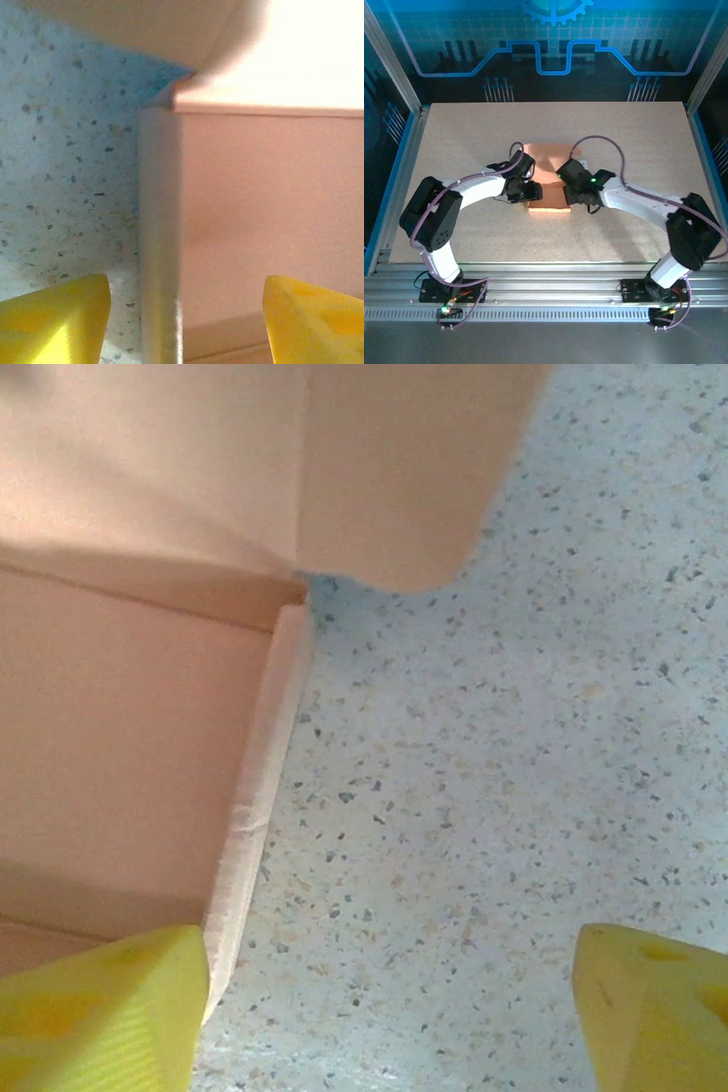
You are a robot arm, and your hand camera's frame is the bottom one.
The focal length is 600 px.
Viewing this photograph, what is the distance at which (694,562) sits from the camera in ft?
0.635

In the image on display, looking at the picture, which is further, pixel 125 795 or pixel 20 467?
pixel 125 795

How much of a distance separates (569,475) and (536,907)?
0.459 ft

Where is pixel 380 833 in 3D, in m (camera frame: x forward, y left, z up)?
(0.180, -0.005, -0.032)

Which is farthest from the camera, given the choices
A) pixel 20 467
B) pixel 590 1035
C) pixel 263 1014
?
pixel 263 1014

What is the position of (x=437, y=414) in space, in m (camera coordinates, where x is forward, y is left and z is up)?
(0.090, -0.011, 0.048)

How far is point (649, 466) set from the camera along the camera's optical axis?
7.68 inches

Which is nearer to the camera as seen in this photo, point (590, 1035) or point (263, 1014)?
point (590, 1035)

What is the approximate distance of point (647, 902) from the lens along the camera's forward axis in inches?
7.26

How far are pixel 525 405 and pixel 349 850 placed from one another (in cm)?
12.9

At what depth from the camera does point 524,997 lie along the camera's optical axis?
0.180 meters

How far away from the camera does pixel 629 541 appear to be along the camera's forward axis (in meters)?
0.192

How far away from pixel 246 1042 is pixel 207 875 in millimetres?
50

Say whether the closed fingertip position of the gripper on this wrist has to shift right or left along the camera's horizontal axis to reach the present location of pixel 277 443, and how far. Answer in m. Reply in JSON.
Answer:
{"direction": "left", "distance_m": 0.020}

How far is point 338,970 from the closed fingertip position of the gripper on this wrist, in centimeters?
9.2

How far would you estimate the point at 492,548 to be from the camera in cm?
18.9

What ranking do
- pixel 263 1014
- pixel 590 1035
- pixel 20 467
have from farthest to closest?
pixel 263 1014 → pixel 20 467 → pixel 590 1035

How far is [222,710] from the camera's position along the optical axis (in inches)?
7.07

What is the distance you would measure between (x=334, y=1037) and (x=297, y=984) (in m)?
0.020

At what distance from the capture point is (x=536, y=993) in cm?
18.0

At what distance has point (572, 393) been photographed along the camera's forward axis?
195mm

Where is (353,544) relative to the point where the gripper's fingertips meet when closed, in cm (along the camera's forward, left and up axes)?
(3.1, 0.6, 7.4)

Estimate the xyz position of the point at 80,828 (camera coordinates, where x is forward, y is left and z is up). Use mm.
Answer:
(174, 82, -29)

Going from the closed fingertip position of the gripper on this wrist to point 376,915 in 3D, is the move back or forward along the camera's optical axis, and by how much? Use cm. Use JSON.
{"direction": "forward", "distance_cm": 8.6}

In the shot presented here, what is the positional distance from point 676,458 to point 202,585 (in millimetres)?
161

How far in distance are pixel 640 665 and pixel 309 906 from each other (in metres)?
0.130
